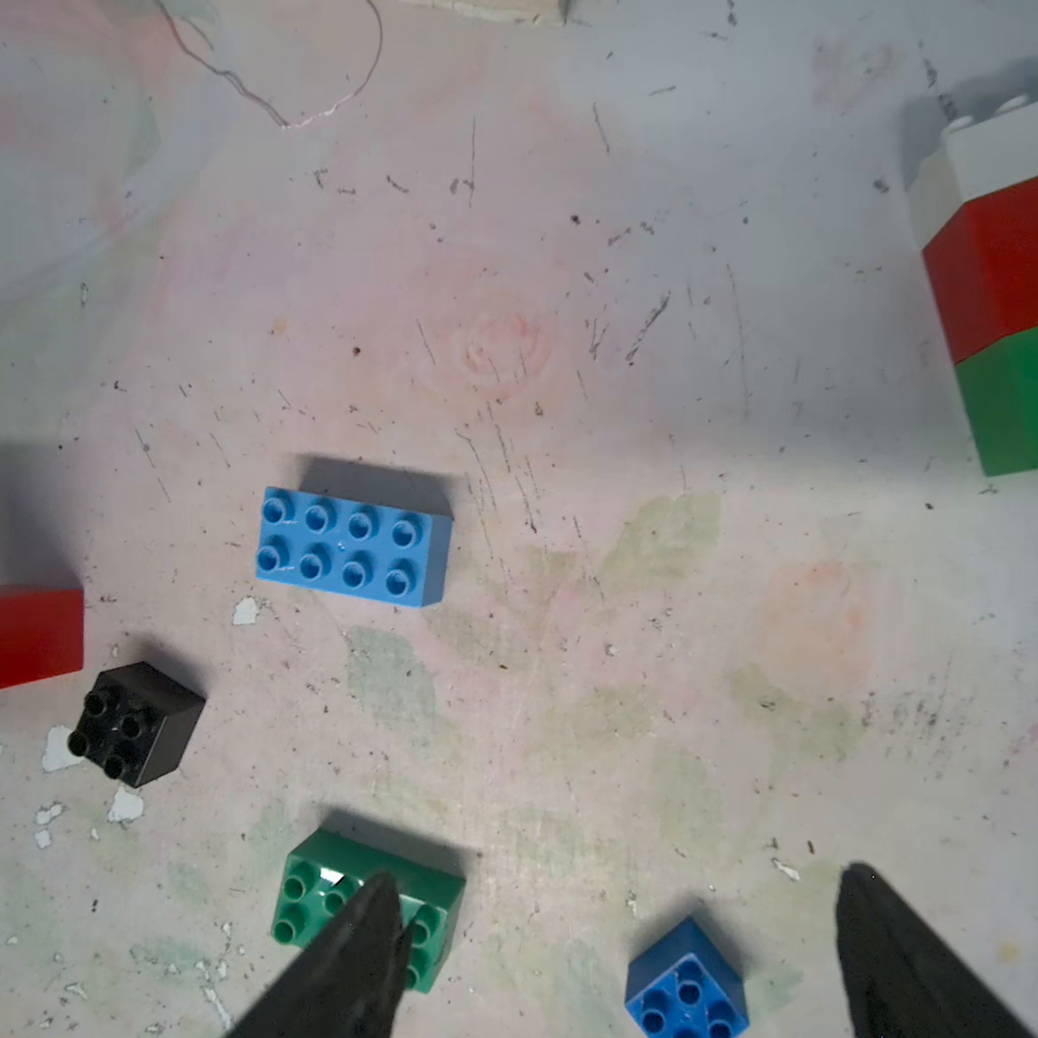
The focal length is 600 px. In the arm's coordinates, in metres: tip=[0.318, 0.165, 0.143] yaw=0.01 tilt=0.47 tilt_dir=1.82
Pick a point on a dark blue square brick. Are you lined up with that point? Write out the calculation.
Dark blue square brick: at (683, 982)
Where the gripper would land: (651, 692)
Offset right in the image ~ 0.013 m
Offset up in the image ~ -0.090 m
Image right, in the arm's axes = (cos(yaw), sin(yaw)) = (cos(0.01), sin(0.01)) = (1.000, 0.010)
Image up, in the arm's axes = (-sin(yaw), cos(yaw)) = (-0.010, 1.000)
Move = offset right * image right + offset up * image up = 0.013 * (1.000, 0.010) + (-0.090) * (-0.010, 1.000) = (0.014, -0.090) m
Goal = tip + move = (0.318, 0.165) + (0.014, -0.090) = (0.332, 0.075) m
Length of the move = sqrt(0.014**2 + (-0.090)**2) = 0.091 m
Lined up (within 0.02 m)? 0.091 >= 0.02, so no
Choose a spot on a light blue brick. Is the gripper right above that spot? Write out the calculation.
Light blue brick: at (334, 545)
Where the gripper would land: (651, 692)
Offset right in the image ~ -0.115 m
Offset up in the image ~ 0.050 m
Image right, in the arm's axes = (cos(yaw), sin(yaw)) = (cos(0.01), sin(0.01)) = (1.000, 0.010)
Image up, in the arm's axes = (-sin(yaw), cos(yaw)) = (-0.010, 1.000)
Move = offset right * image right + offset up * image up = -0.115 * (1.000, 0.010) + 0.050 * (-0.010, 1.000) = (-0.116, 0.049) m
Goal = tip + move = (0.318, 0.165) + (-0.116, 0.049) = (0.202, 0.214) m
Length of the move = sqrt((-0.116)**2 + 0.049**2) = 0.126 m
Lined up (within 0.02 m)? 0.126 >= 0.02, so no
